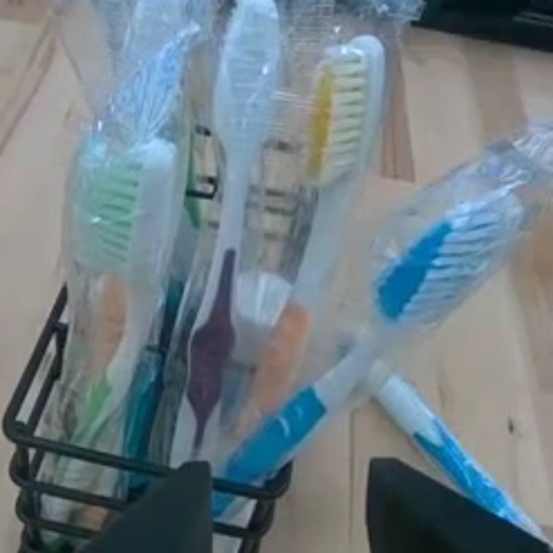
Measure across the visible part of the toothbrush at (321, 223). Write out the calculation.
Real size ≈ 8.4 cm
Opposite edges: (282, 405), (362, 37)
Apparent size = √((362 − 282)² + (405 − 37)²) = 377 px
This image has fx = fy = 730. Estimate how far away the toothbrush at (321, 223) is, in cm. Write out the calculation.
Depth = focal length × real size ÷ apparent size = 730 × 8.4 ÷ 377 = 16.3 cm
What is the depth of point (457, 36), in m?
0.588
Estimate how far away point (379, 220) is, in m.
0.421
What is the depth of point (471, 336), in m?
0.371
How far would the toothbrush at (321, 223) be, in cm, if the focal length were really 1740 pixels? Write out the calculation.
Depth = focal length × real size ÷ apparent size = 1740 × 8.4 ÷ 377 = 38.8 cm
